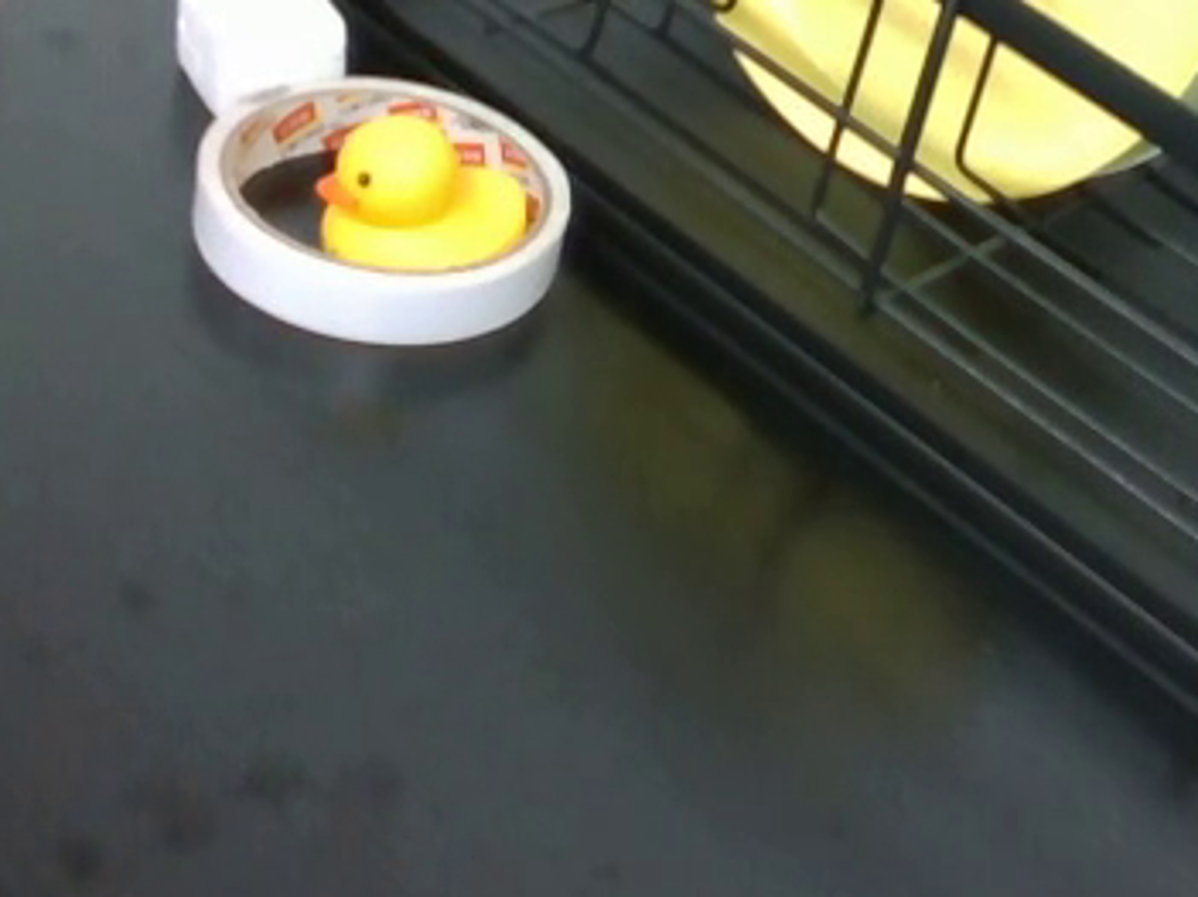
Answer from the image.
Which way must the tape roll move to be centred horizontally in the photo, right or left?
right

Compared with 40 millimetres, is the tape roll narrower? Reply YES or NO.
NO

